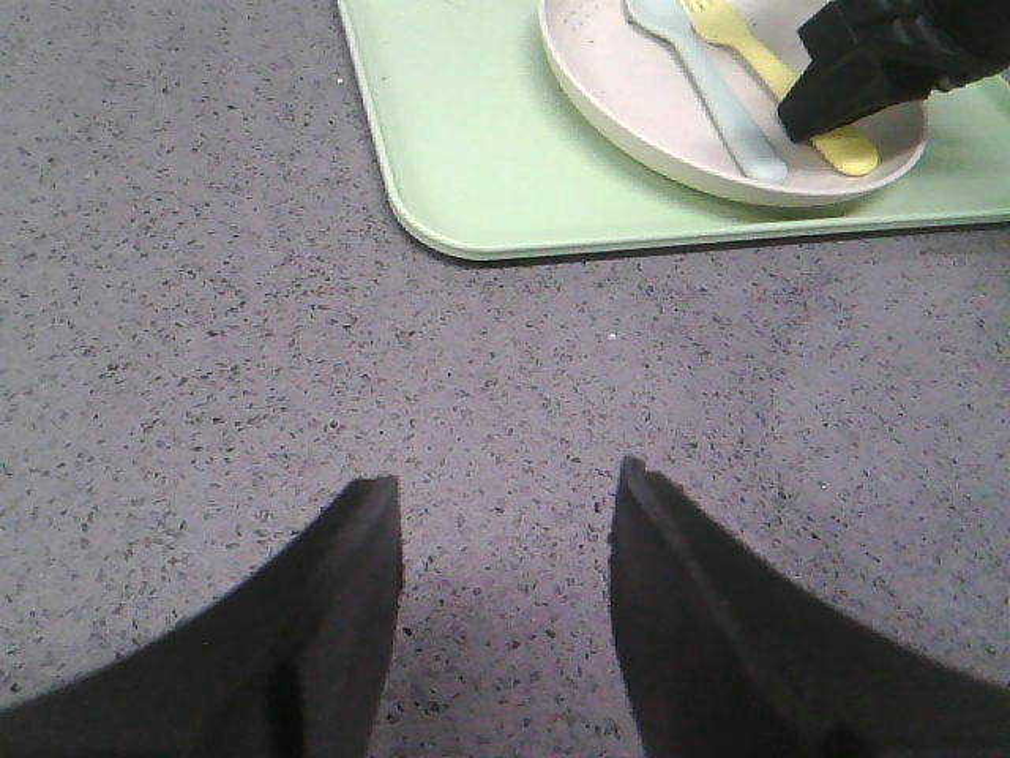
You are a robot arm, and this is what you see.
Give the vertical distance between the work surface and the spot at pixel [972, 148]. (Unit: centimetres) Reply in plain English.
It's 0.0 cm up.
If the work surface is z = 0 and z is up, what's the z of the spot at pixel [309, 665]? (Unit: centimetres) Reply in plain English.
Its height is 14.4 cm.
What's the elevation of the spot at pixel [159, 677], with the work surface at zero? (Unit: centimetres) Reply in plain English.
Its height is 15.2 cm.
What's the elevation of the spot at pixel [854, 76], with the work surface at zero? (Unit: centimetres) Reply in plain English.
Its height is 5.8 cm.
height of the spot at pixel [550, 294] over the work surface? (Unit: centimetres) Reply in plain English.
It's 0.0 cm up.
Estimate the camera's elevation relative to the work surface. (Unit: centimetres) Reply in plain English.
It's 22.7 cm up.
